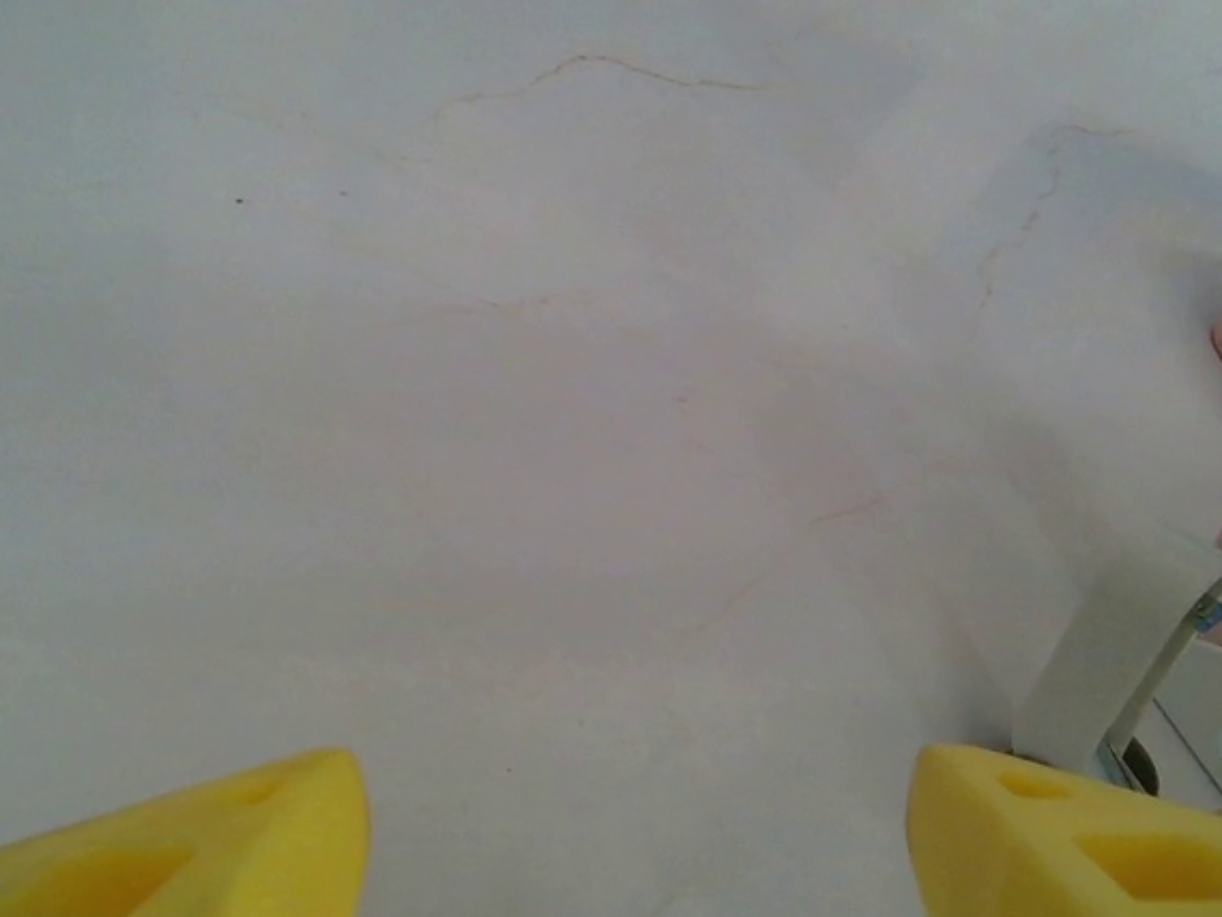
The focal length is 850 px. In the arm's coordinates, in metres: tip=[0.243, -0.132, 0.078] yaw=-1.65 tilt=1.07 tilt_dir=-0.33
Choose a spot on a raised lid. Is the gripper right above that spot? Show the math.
Raised lid: at (1117, 649)
Where the gripper would land: (484, 867)
Gap right in the picture ≈ 0.108 m
Gap up in the picture ≈ 0.037 m
Picture right, in the arm's axes = (cos(yaw), sin(yaw)) = (cos(-1.65), sin(-1.65)) = (-0.079, -0.997)
Picture up, in the arm's axes = (-sin(yaw), cos(yaw)) = (0.997, -0.079)
Move = gap right × picture right + gap up × picture up = 0.108 × (-0.079, -0.997) + 0.037 × (0.997, -0.079) = (0.028, -0.111) m
Target = tip + move = (0.243, -0.132) + (0.028, -0.111) = (0.271, -0.243) m
Distance to move = √(0.028² + (-0.111)²) = 0.114 m
Lined up (within 0.02 m)? 0.114 ≥ 0.02, so no
